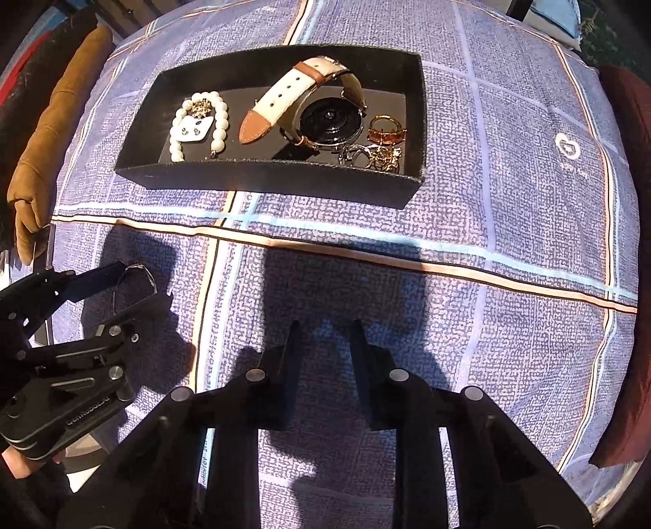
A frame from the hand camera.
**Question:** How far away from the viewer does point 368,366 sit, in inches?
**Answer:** Estimated at 3.3 in.

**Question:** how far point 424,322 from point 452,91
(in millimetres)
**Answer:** Around 165 mm.

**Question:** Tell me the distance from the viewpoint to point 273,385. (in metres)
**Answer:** I'd estimate 0.075 m.

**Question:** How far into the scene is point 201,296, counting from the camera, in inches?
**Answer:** About 5.6 in from the camera.

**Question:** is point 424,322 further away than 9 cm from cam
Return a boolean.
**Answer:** true

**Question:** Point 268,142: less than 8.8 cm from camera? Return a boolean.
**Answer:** false

